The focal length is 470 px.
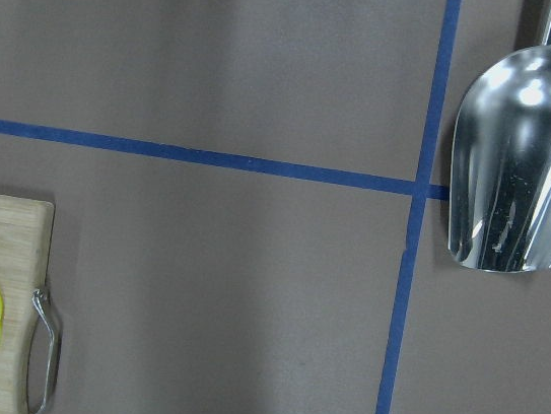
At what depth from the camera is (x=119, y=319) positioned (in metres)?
0.346

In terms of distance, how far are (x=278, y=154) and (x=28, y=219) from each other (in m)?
0.182

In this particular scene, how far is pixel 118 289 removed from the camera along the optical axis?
1.133ft

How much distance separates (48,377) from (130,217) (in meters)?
0.135

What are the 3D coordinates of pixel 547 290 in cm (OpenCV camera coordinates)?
(19.3, 5.9, 33.2)

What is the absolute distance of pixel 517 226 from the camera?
0.311 meters

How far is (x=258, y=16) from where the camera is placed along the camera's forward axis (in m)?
0.335

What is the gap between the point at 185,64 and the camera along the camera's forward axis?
33.8cm

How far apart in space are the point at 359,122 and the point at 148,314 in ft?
0.680

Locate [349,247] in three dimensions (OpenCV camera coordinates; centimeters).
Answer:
(5.3, 2.9, 33.7)

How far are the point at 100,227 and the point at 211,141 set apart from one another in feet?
0.339

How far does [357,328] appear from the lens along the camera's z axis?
33.9 centimetres

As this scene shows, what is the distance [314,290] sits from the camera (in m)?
0.339

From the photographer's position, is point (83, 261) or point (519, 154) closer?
point (519, 154)

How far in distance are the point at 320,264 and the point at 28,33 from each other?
0.886ft

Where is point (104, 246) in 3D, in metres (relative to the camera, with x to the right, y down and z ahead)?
(-0.126, 0.029, 0.345)

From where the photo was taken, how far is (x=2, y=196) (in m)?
0.334

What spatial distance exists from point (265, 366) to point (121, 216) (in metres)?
0.153

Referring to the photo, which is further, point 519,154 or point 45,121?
point 45,121

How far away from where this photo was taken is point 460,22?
329 mm
